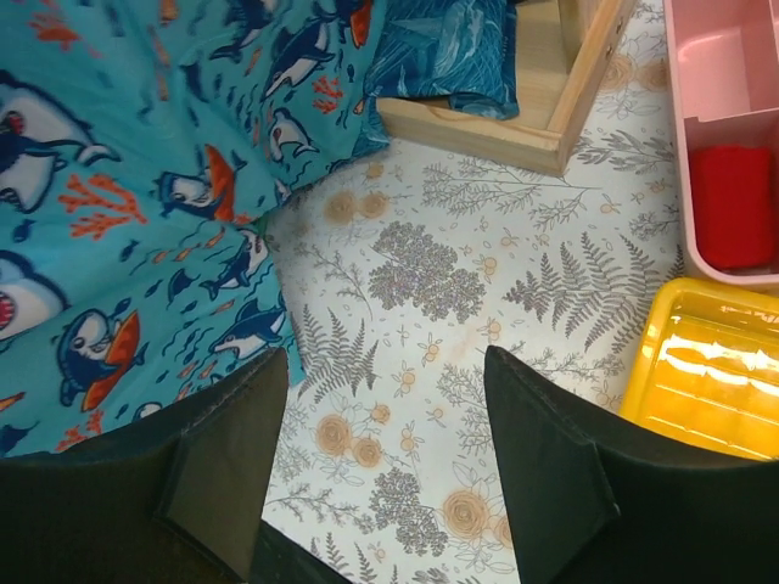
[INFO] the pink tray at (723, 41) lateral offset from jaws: right by 0.271 m
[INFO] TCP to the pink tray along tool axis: 0.326 m
